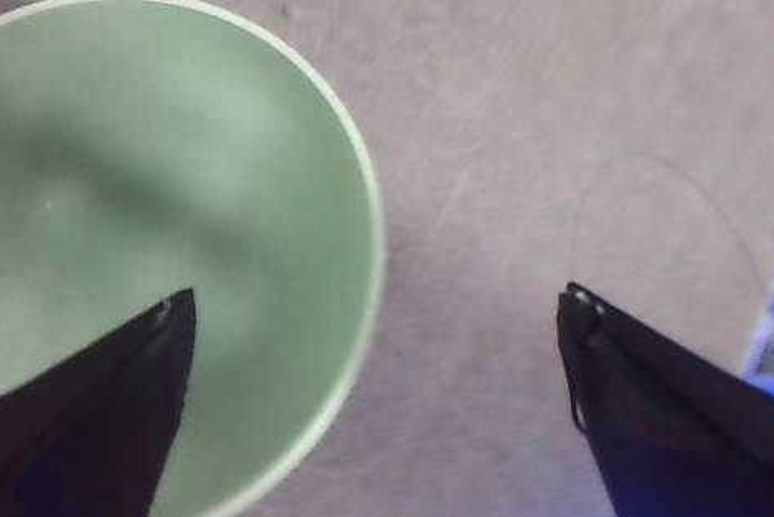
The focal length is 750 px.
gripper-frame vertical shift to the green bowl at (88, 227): down by 5.6 cm
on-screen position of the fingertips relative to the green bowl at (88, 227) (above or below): below
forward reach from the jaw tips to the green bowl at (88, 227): 15.1 cm
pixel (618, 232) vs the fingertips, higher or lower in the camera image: higher
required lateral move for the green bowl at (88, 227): left
